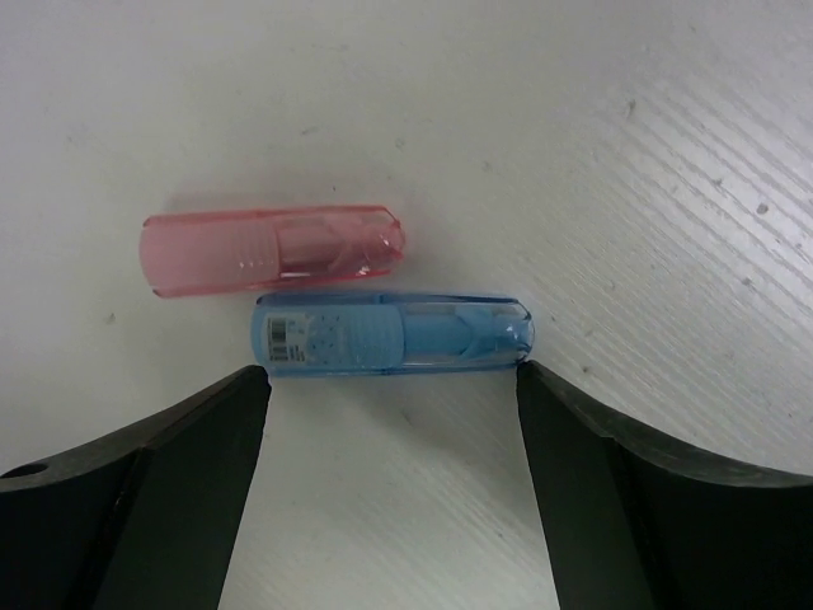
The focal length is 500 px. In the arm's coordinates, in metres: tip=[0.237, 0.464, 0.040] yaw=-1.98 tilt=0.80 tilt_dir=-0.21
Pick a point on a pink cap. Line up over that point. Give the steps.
Pink cap: at (201, 253)
Spot straight below the gripper: (391, 373)
Offset right in the image ≈ -0.058 m
Offset up in the image ≈ 0.037 m
Image right, in the arm's axes = (cos(yaw), sin(yaw)) = (cos(-1.98), sin(-1.98)) = (-0.398, -0.917)
Image up, in the arm's axes = (-sin(yaw), cos(yaw)) = (0.917, -0.398)
Move = offset right × image right + offset up × image up = -0.058 × (-0.398, -0.917) + 0.037 × (0.917, -0.398) = (0.057, 0.038) m
New position = tip + move = (0.237, 0.464) + (0.057, 0.038) = (0.294, 0.502) m
Distance to move = √(0.057² + 0.038²) = 0.069 m
Lined up before the move (within 0.02 m)? 0.069 ≥ 0.02, so no
